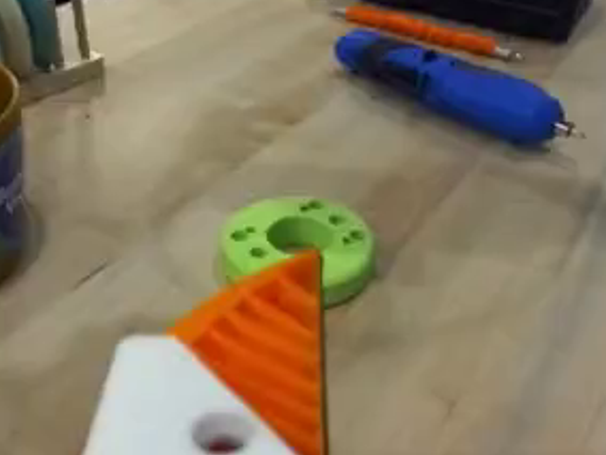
Under 0.07 metres from the camera, the spot at pixel 295,276?
A. Yes B. No
B
Measure the spot at pixel 515,139 to the spot at pixel 438,396, straight line.
A. 0.432 metres B. 0.267 metres
B
Is the spot at pixel 515,139 or the spot at pixel 429,37 the nearer one?
A. the spot at pixel 429,37 B. the spot at pixel 515,139
B
How much more remote from the camera is the spot at pixel 374,77 than the spot at pixel 161,212?
A. 0.265 metres B. 0.159 metres C. 0.096 metres
B
